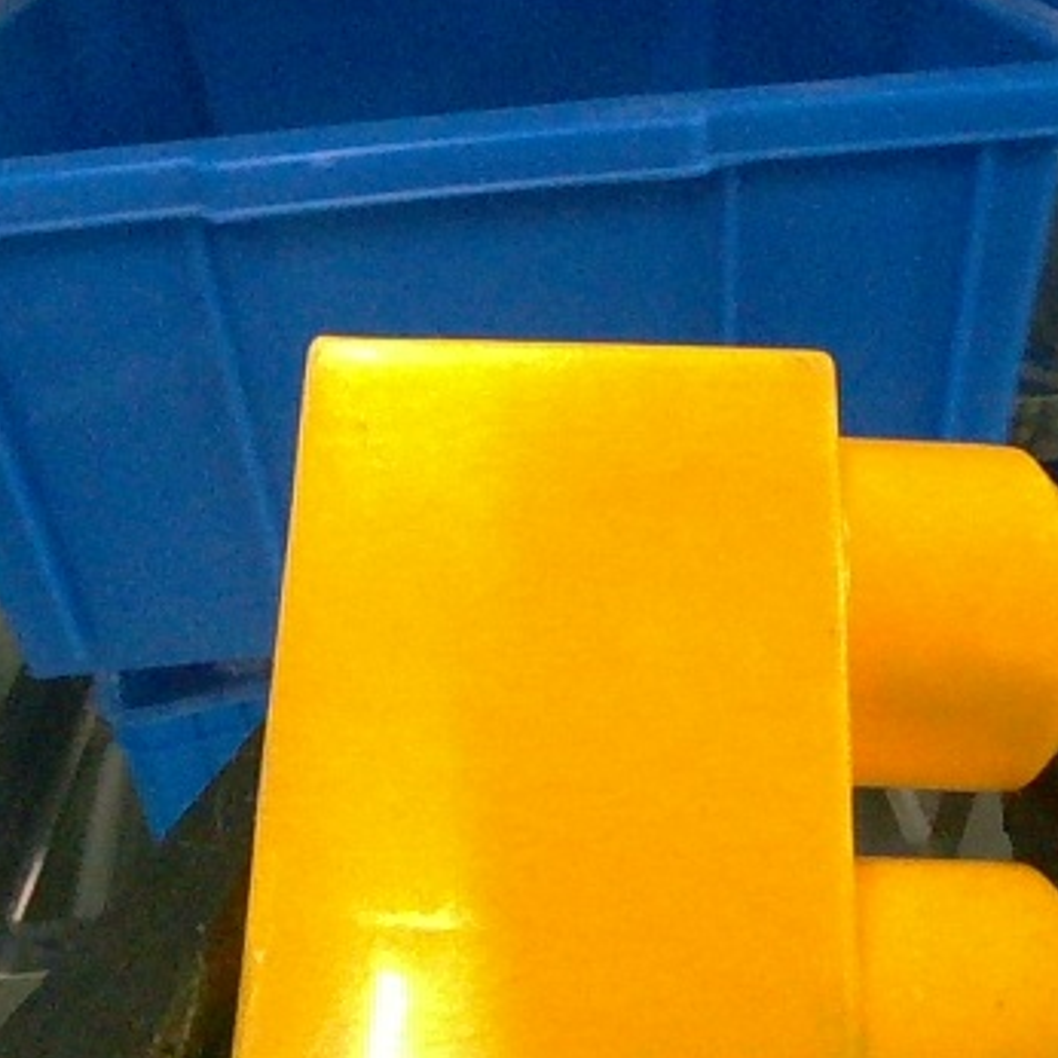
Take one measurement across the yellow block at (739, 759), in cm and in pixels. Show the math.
Actual size ≈ 5.0 cm
Edge pixels: (264, 759), (1050, 759)
Size in the image = 1050 - 264 = 786 px
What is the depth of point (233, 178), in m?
0.283
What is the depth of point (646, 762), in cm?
7.0
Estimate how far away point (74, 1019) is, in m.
0.062
